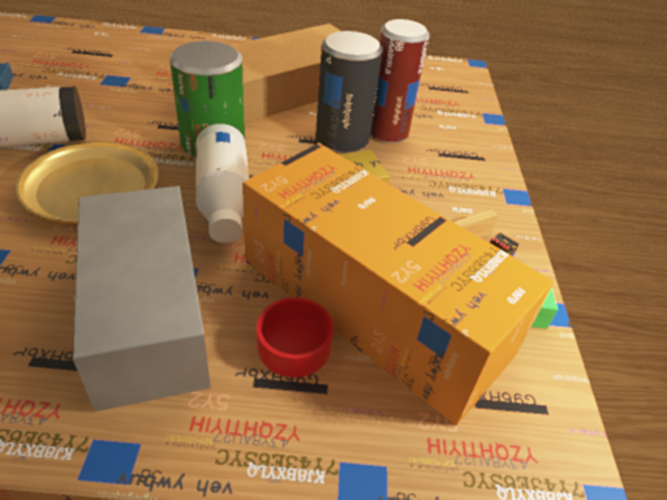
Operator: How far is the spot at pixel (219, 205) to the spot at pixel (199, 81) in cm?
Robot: 13.9 centimetres
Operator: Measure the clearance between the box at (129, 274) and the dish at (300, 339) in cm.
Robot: 4.0 centimetres
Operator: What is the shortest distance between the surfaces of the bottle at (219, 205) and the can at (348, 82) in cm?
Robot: 9.4 centimetres
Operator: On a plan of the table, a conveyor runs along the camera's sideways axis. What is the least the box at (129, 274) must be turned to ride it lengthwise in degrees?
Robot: 73°
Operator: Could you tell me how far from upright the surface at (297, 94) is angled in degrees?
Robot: 0°
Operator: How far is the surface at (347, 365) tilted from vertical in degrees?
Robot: 90°
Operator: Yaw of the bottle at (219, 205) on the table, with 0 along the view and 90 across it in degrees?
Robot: 14°
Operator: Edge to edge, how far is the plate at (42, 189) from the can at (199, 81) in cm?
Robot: 4.1 centimetres
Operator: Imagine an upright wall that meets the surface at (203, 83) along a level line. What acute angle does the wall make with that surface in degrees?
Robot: 0°
